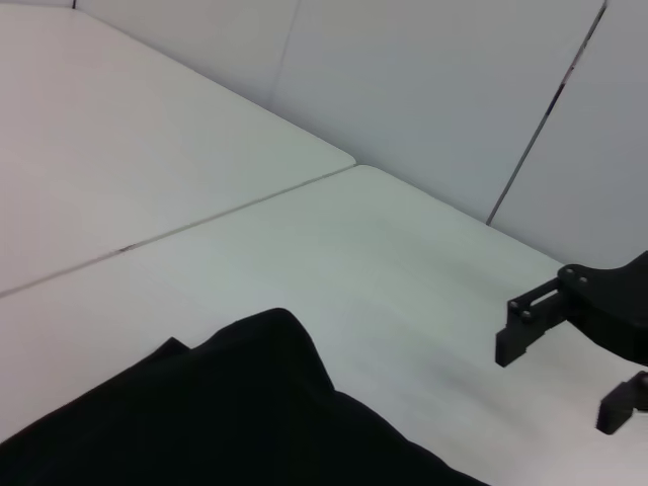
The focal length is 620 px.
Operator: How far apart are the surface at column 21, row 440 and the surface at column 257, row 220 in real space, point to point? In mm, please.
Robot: 337 mm
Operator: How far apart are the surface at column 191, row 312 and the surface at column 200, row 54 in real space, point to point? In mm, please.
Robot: 629 mm
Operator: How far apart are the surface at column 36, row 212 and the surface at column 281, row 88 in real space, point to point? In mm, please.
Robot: 508 mm
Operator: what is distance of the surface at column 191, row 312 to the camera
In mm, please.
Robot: 447 mm
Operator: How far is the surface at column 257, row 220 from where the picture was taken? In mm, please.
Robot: 612 mm
